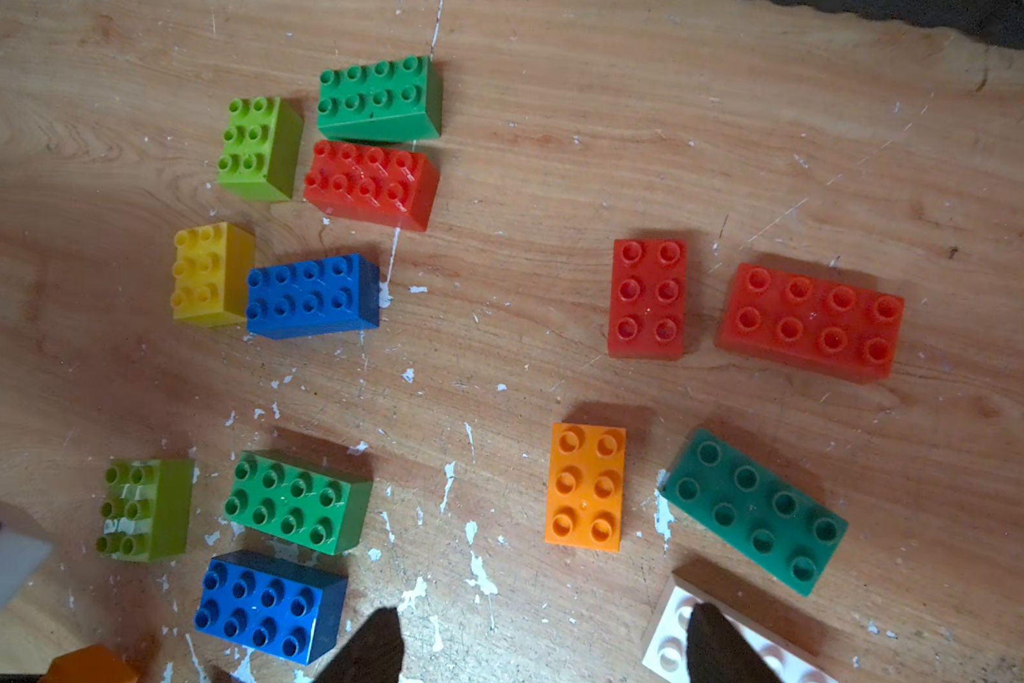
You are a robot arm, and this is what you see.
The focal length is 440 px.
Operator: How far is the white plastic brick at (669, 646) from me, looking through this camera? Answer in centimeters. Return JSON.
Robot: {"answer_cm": 16.8}
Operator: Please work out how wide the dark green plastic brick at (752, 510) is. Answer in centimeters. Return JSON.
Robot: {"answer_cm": 3.1}
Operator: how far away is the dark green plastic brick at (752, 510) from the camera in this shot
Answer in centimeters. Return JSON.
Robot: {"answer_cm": 17.1}
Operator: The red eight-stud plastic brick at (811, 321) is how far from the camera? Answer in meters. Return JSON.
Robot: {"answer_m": 0.179}
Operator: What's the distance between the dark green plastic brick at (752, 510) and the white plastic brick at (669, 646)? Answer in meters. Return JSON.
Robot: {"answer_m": 0.058}
